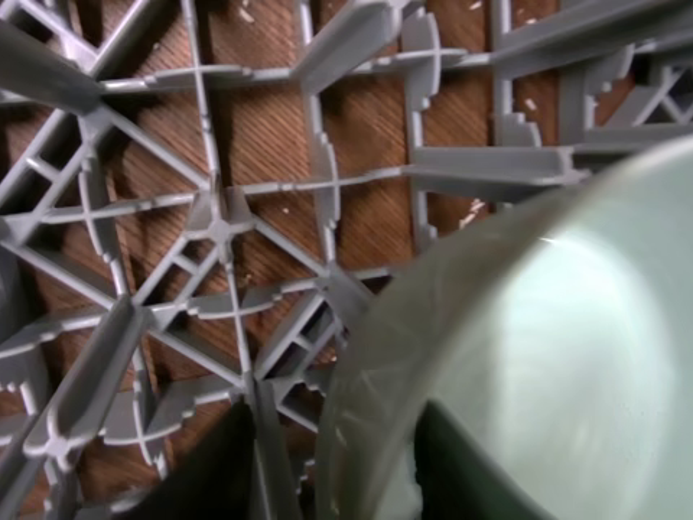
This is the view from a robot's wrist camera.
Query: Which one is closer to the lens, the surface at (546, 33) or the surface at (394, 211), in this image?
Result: The surface at (546, 33)
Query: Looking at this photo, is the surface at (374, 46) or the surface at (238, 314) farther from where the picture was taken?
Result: The surface at (238, 314)
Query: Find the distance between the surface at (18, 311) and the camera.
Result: About 15.5 centimetres
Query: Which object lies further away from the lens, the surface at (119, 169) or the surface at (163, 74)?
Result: The surface at (119, 169)
